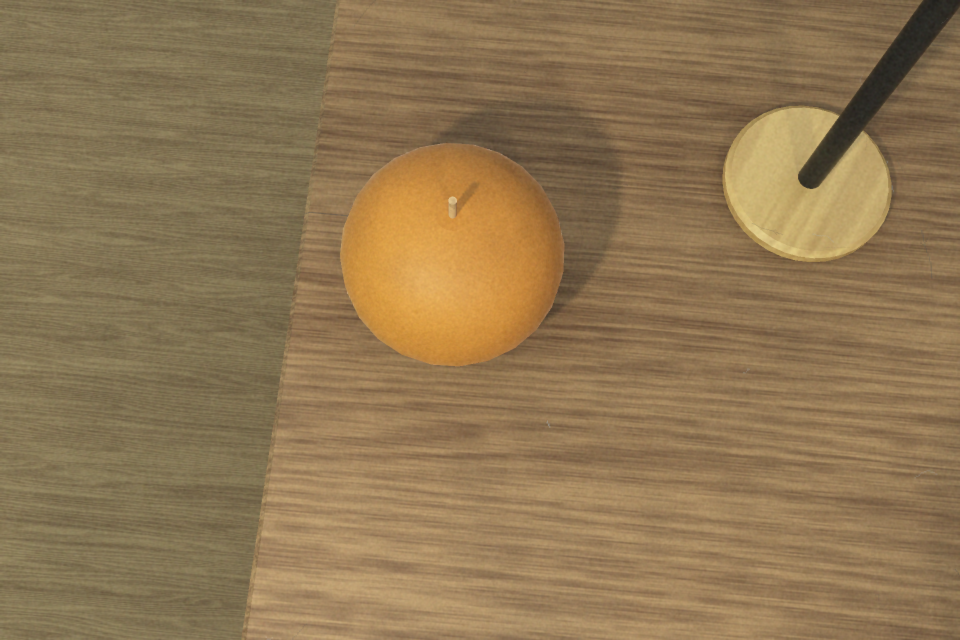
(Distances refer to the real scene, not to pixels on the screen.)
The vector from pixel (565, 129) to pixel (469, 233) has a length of 10.5cm.
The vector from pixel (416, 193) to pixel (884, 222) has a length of 18.6cm.
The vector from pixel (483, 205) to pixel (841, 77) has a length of 17.9cm.
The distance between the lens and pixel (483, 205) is 31.7cm.
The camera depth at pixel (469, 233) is 31.3cm.
